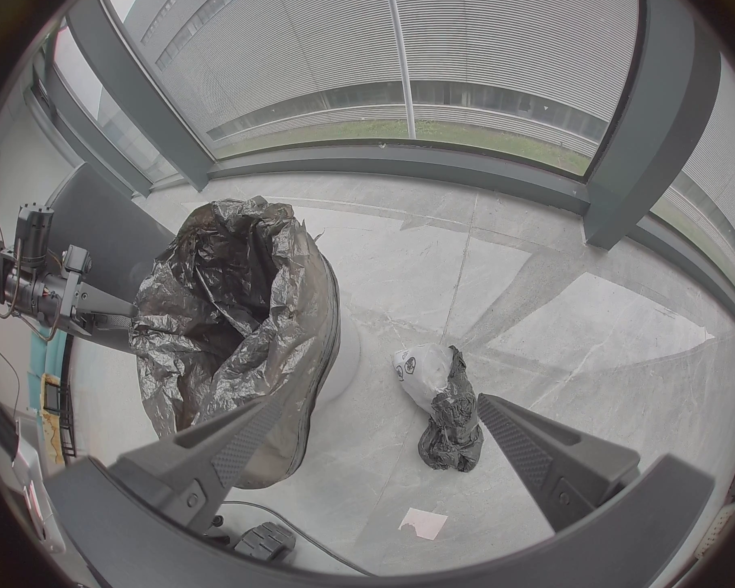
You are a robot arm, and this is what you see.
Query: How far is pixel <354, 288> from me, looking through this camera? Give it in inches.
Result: 15.6 inches.
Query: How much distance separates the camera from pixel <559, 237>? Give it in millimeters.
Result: 333 millimeters.
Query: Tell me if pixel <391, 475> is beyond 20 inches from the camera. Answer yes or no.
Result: No.
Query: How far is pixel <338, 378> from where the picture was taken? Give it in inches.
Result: 13.2 inches.
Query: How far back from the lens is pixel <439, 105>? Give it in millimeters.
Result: 348 millimeters.
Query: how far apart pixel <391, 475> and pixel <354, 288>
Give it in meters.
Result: 0.322 meters.
